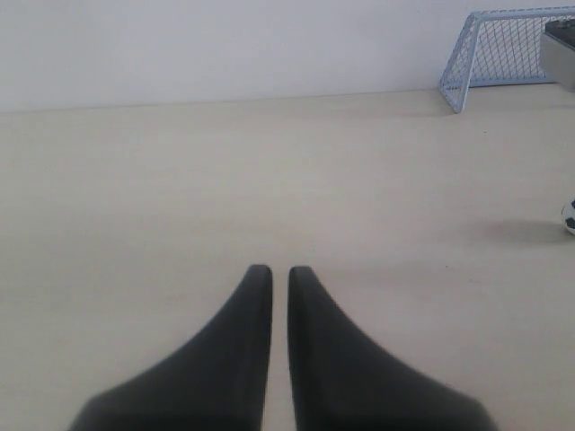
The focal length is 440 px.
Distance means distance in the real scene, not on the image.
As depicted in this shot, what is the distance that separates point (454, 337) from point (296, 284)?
24.0 centimetres

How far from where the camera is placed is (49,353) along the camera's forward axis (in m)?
0.330

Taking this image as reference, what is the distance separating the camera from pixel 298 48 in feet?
2.090

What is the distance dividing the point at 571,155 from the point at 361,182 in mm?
228

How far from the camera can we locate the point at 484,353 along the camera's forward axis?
11.58 inches

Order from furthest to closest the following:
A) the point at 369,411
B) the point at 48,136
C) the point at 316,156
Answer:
the point at 48,136 → the point at 316,156 → the point at 369,411

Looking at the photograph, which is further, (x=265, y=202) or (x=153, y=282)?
(x=265, y=202)

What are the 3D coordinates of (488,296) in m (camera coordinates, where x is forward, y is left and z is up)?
(0.333, -0.151, -0.076)

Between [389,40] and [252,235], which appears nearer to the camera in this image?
[252,235]

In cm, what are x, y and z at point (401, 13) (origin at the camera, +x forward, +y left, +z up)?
(61.5, -15.9, 25.1)

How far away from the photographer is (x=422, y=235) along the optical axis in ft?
1.298

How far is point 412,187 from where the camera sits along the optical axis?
0.459m

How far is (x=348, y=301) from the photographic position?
0.343 metres

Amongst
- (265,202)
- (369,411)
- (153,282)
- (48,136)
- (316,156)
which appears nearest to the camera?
(369,411)

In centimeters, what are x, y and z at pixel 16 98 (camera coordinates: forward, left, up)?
(67.7, 40.8, 14.7)

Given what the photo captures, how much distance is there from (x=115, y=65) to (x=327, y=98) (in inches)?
12.36

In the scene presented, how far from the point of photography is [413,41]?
24.96 inches

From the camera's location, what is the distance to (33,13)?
60.6 centimetres

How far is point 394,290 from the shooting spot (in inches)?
13.70

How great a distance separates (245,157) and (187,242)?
0.517 ft

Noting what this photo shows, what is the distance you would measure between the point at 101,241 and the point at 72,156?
191 millimetres

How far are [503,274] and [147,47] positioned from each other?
538 mm
